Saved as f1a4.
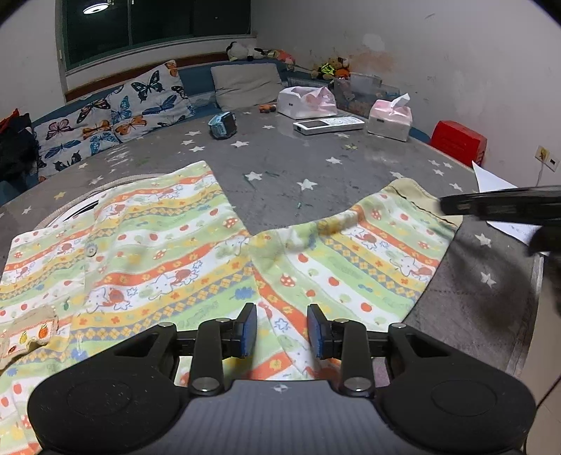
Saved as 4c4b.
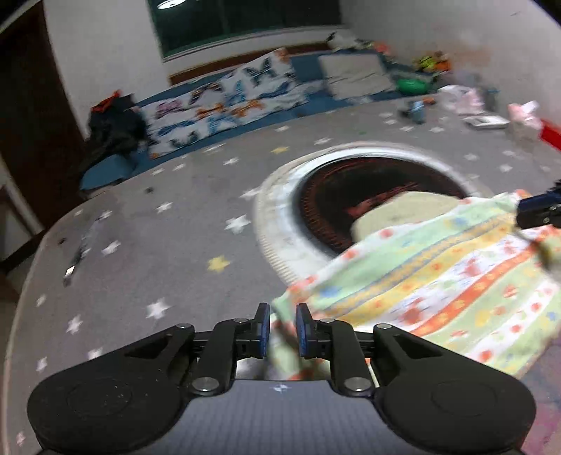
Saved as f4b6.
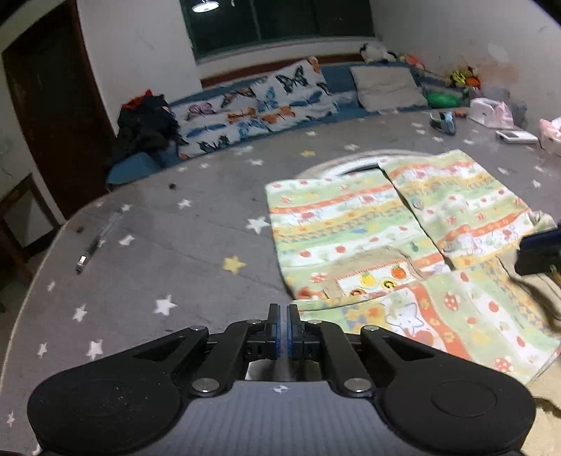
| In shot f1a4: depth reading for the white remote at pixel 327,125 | 0.455m |
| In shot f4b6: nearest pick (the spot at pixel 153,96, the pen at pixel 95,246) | the pen at pixel 95,246 |
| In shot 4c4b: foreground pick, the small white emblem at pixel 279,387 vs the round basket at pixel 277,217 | the small white emblem |
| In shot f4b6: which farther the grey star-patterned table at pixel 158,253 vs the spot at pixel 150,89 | the spot at pixel 150,89 |
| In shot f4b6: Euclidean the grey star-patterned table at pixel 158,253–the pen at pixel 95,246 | 0.147m |
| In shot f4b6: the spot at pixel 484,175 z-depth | 0.275m |
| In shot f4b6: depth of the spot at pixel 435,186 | 0.263m |
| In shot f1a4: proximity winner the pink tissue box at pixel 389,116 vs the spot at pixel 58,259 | the spot at pixel 58,259 |
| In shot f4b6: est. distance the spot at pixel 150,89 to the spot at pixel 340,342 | 2.148m |
